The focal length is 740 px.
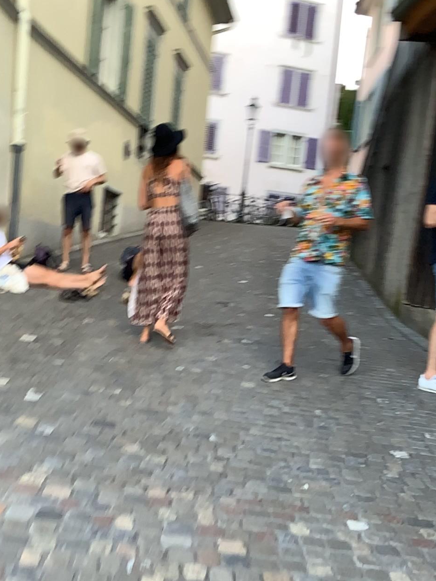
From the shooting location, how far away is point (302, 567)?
104 inches

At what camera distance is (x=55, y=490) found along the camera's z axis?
9.86 ft

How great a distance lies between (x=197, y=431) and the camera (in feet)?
13.2

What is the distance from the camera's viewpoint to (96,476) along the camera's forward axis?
3219 millimetres

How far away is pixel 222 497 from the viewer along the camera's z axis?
3.16 meters

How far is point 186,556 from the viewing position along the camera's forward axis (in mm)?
2589
